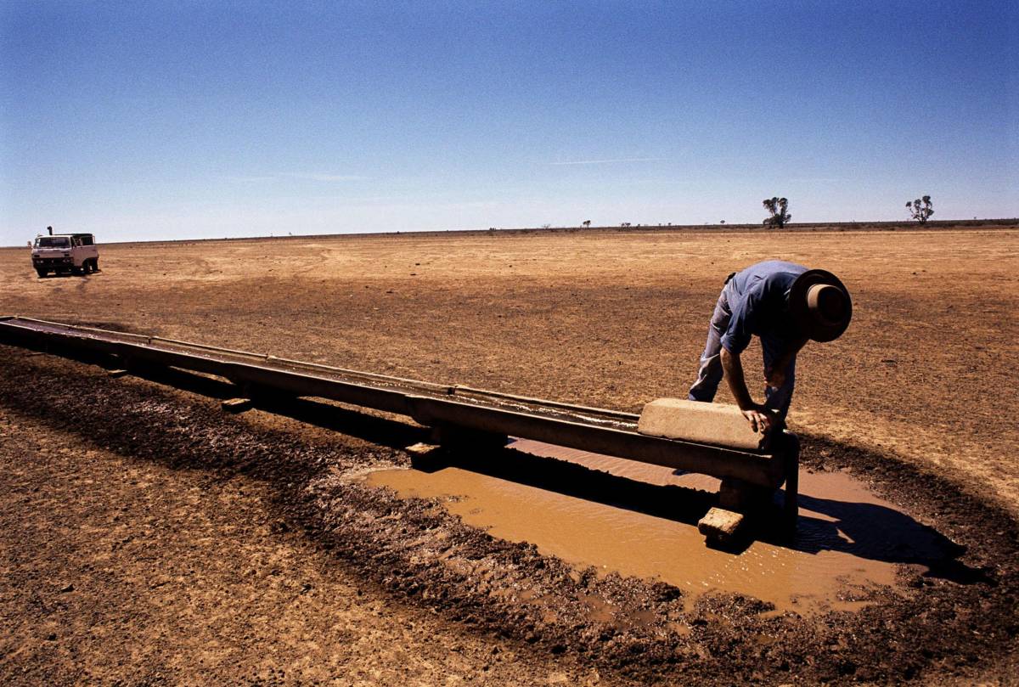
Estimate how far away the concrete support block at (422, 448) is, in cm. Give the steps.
Edge pixels: (406, 452), (439, 445)
Actual size ~ 26.8 cm
Size in the image = sqrt((439 - 406)**2 + (452 - 445)**2) = 34 px
Focal length ~ 660 px
Depth = focal length * actual size / size in the image = 660 * 26.8 / 34 = 520.2 cm
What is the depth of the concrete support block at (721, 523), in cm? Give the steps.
Edge pixels: (700, 519), (739, 530)
Actual size ~ 24.0 cm
Size in the image = sqrt((739 - 700)**2 + (530 - 519)**2) = 41 px
Depth = focal length * actual size / size in the image = 660 * 24.0 / 41 = 386.3 cm
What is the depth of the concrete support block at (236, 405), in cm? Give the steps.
Edge pixels: (221, 405), (251, 405)
Actual size ~ 32.1 cm
Size in the image = 251 - 221 = 30 px
Depth = focal length * actual size / size in the image = 660 * 32.1 / 30 = 706.2 cm
